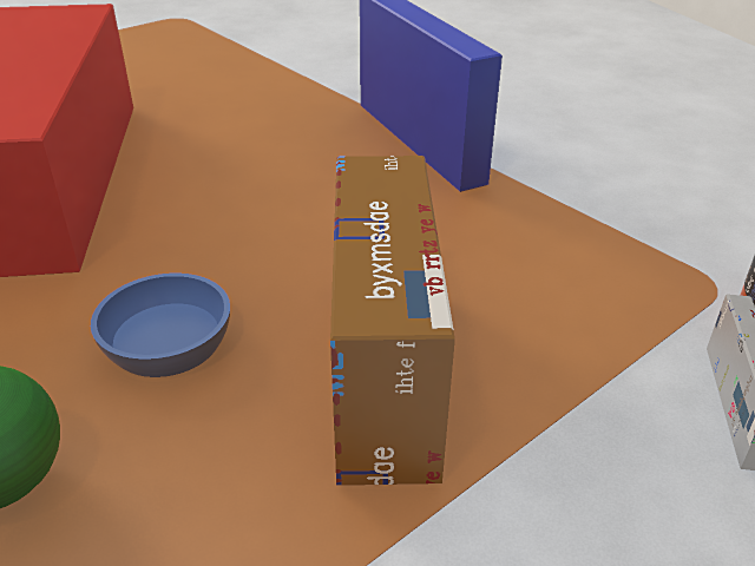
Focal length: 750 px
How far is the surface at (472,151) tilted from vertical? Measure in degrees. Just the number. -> 0
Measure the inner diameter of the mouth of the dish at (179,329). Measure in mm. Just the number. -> 46
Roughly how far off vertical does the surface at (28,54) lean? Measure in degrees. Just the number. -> 90
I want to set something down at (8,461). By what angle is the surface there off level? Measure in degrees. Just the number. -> 76
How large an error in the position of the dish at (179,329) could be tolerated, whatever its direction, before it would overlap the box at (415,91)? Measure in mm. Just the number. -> 141
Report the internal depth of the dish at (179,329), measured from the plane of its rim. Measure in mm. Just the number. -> 11
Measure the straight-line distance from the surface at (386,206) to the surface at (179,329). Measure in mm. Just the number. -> 98
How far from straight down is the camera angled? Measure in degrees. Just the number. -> 53
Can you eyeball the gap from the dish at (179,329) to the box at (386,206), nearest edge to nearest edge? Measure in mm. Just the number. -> 41
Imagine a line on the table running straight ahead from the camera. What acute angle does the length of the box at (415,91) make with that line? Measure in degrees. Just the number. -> 27
